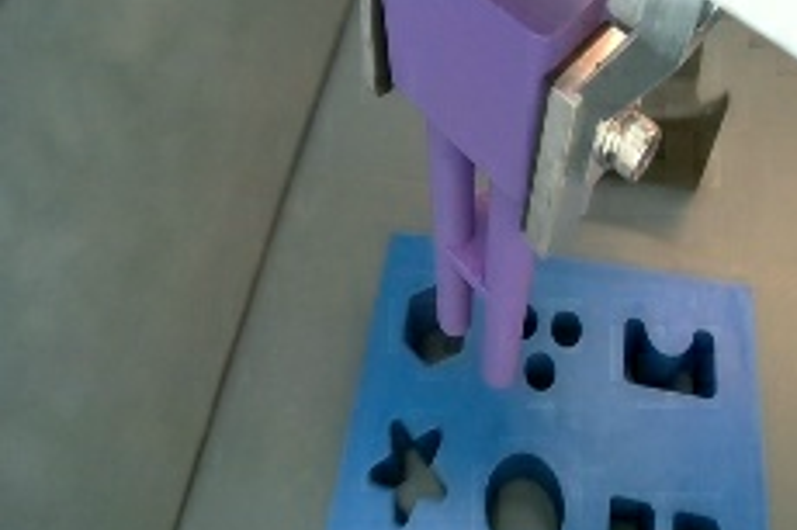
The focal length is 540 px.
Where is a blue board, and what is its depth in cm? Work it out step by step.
Position in the image: (632, 417)
Edges: (344, 460), (760, 460)
Apparent size = 760 - 344 = 416 px
Physical size: about 22.8 cm
Distance from the camera = focal length * physical size / apparent size = 540 * 22.8 / 416 = 29.6 cm
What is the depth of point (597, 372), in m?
0.32
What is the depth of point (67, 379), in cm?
33.3
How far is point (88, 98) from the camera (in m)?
0.37
